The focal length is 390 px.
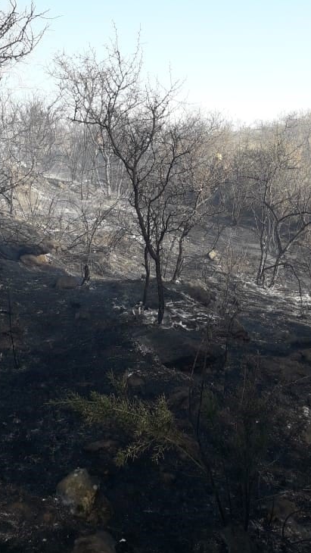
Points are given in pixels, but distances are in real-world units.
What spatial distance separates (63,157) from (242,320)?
951 inches

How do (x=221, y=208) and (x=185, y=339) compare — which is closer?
(x=185, y=339)

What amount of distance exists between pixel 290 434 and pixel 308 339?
2.66 m

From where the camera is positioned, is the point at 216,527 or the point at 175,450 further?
the point at 175,450

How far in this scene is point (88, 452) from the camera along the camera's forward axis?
414cm

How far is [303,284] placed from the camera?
11652 mm

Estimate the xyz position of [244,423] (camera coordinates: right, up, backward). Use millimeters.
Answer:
(708, -1166, -3138)

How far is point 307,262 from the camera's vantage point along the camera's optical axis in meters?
13.5

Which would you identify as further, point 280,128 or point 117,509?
point 280,128

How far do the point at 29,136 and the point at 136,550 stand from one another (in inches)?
894

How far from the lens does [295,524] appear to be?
3.41 metres

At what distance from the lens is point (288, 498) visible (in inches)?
146

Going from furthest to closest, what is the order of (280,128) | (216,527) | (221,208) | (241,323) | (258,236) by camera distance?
1. (280,128)
2. (221,208)
3. (258,236)
4. (241,323)
5. (216,527)

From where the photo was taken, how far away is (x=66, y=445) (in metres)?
4.26

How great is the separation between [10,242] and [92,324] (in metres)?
4.98

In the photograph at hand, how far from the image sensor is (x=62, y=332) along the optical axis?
691 cm

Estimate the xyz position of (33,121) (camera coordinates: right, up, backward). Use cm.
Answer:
(-698, 890, -2195)

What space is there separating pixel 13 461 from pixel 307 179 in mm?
15347

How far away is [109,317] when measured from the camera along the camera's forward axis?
738 cm

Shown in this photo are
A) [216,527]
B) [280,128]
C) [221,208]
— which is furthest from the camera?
[280,128]

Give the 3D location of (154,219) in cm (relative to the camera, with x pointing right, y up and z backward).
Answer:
(-1, 102, -679)

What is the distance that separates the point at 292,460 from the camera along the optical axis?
430cm

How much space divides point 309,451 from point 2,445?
336 cm
